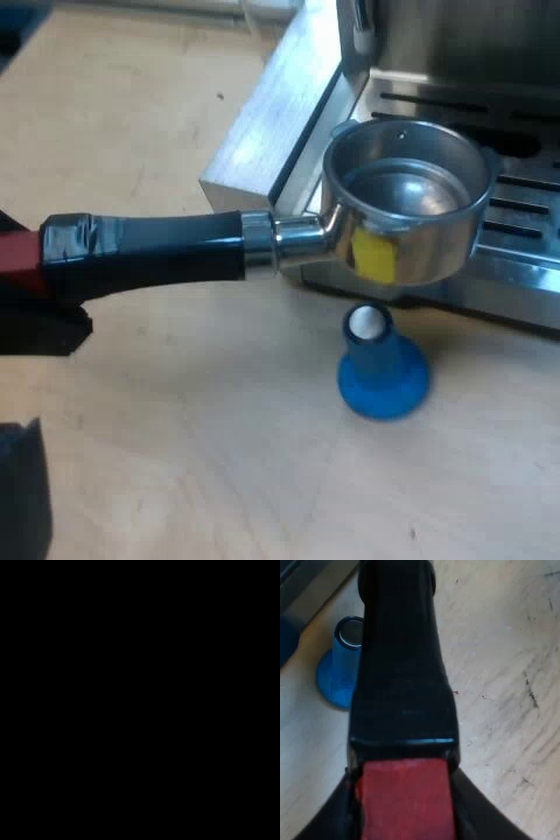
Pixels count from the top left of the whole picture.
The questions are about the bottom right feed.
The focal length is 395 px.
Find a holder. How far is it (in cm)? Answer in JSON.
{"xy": [397, 621], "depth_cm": 11.4}
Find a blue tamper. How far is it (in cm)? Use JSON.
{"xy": [339, 670], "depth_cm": 26.1}
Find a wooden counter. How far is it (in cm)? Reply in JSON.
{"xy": [515, 673], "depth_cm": 32.0}
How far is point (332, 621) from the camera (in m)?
0.315
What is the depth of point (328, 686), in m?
0.281
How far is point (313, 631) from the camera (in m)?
0.310
